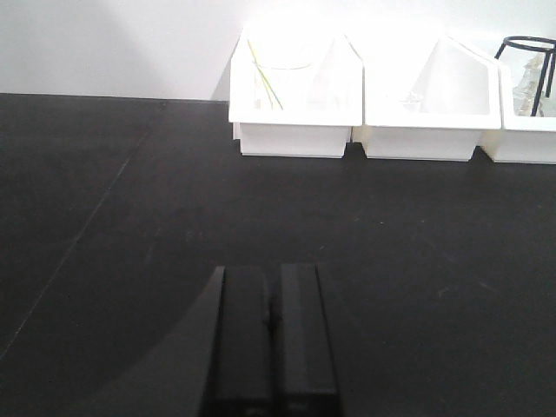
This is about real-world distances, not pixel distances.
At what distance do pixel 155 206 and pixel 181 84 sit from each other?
337mm

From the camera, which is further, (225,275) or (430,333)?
(430,333)

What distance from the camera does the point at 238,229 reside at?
0.401m

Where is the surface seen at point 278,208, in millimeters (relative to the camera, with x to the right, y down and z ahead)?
(8, 21, 434)

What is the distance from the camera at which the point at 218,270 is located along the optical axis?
10.9 cm

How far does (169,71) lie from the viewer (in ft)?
2.291

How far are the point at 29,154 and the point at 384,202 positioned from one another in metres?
0.424

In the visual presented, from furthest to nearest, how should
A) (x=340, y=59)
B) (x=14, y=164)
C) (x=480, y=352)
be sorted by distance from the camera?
(x=340, y=59) → (x=14, y=164) → (x=480, y=352)

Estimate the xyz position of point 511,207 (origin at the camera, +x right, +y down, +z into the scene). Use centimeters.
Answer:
(25.1, 1.9, 45.1)

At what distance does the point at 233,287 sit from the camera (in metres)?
0.100

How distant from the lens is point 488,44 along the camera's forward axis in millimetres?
666

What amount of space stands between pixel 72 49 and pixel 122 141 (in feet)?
0.752

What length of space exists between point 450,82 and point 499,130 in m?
0.123

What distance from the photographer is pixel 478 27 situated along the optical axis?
25.82 inches

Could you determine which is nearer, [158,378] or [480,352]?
[158,378]

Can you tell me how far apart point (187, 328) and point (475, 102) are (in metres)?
0.537

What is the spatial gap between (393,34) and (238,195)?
1.270ft

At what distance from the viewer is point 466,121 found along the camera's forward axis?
0.490 m

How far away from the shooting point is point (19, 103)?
2.195 feet

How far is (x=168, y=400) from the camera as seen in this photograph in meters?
0.062

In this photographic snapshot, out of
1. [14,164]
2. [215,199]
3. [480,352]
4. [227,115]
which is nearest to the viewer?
[480,352]

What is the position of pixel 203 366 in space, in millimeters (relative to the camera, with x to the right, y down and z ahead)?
(-11, 30, 72)

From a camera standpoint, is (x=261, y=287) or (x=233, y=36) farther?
(x=233, y=36)
